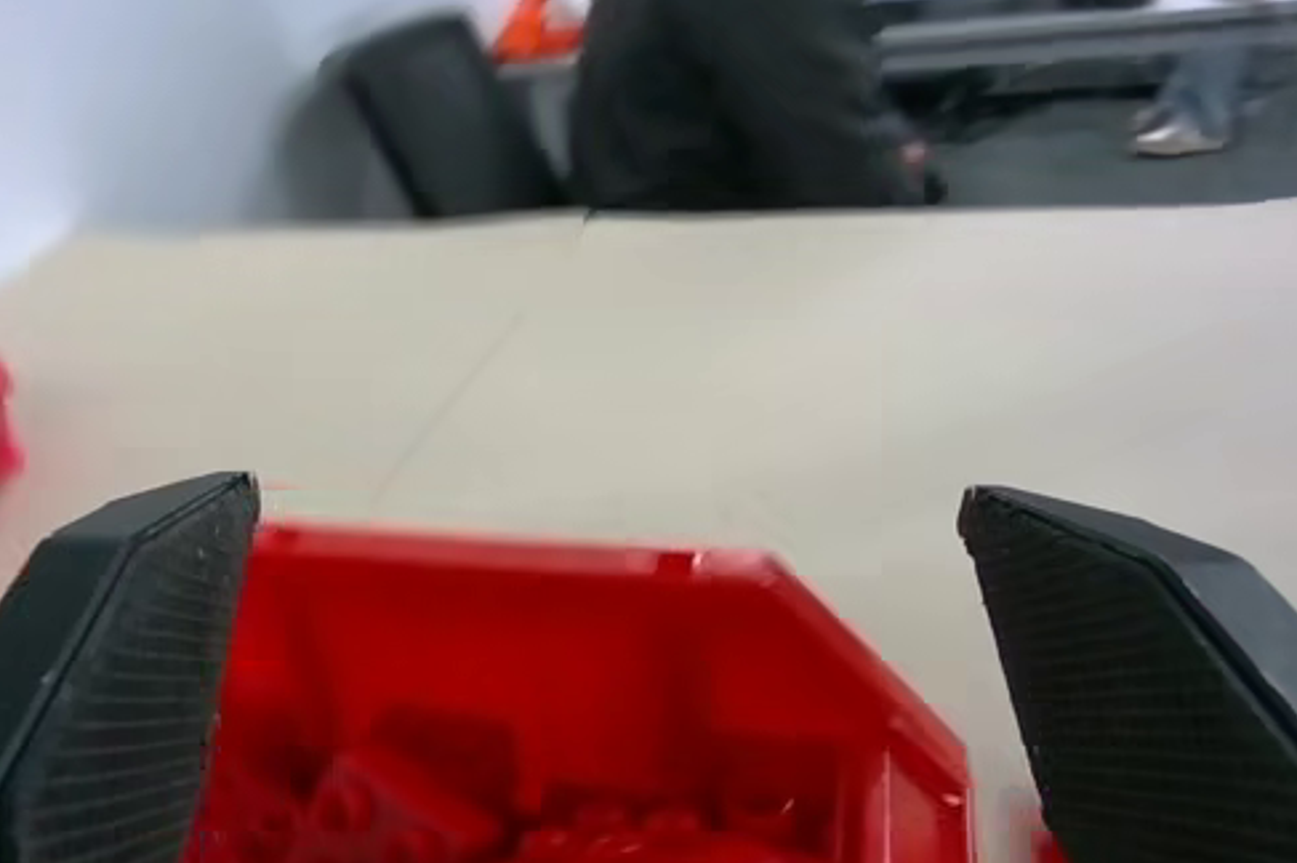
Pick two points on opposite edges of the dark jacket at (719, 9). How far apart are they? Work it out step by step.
Real size ≈ 23.8 cm
Edges: (592, 9), (866, 9)
Size in pixels = 866 − 592 = 274 px
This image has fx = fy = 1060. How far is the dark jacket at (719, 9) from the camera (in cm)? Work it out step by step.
Depth = focal length × real size / size in pixels = 1060 × 23.8 / 274 = 92.1 cm
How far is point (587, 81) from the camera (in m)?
0.975
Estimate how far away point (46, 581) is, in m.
0.072
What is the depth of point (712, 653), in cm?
21.1
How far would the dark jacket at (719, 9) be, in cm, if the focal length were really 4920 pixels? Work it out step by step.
Depth = focal length × real size / size in pixels = 4920 × 23.8 / 274 = 427.4 cm
